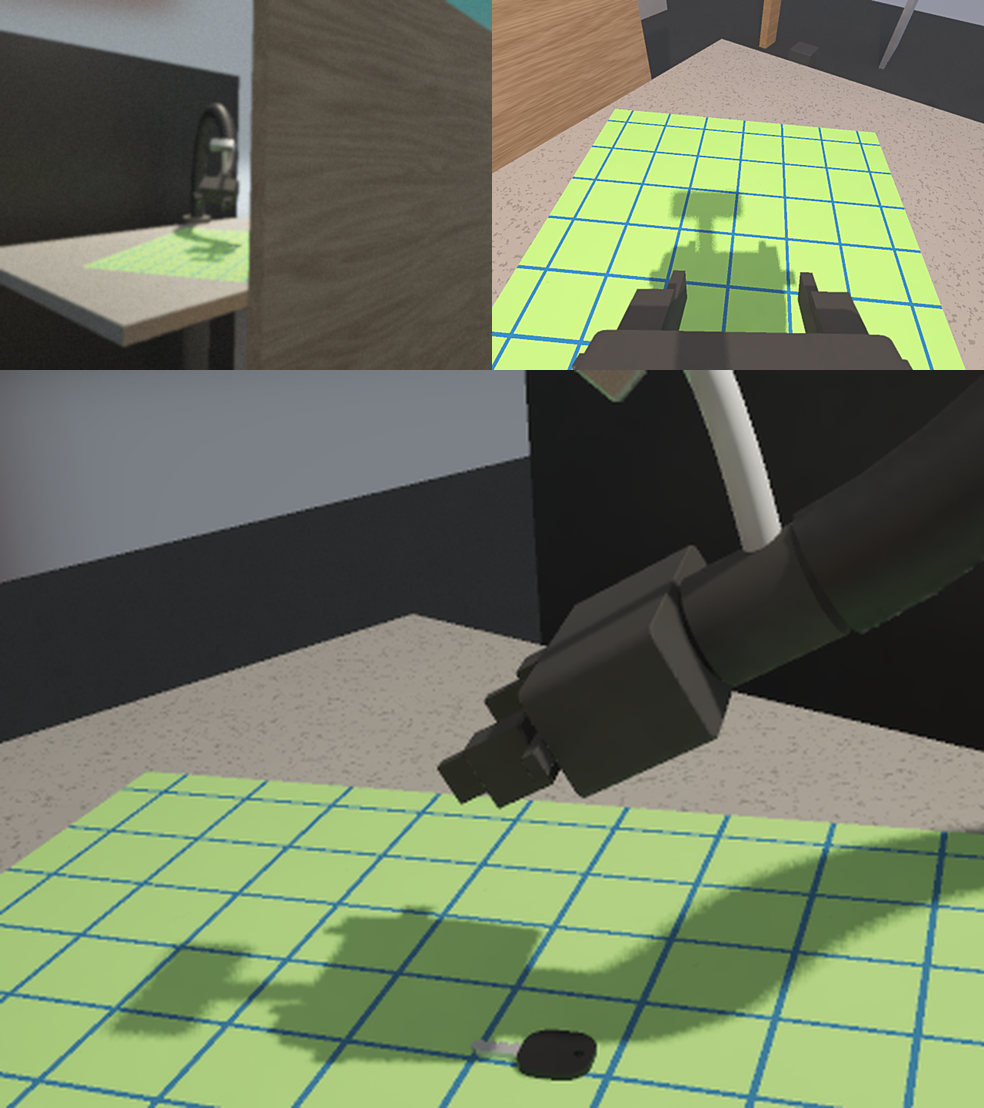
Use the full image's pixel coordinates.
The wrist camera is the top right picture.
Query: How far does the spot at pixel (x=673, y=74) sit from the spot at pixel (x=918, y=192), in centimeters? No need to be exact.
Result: 39 cm
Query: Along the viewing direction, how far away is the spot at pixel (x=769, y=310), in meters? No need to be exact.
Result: 0.23 m
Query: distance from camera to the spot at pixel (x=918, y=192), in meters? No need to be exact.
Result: 0.33 m
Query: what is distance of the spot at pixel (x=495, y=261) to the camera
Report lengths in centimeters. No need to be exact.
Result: 25 cm
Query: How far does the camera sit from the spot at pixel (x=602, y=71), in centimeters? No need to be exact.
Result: 64 cm
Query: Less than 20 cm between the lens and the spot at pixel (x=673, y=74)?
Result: No
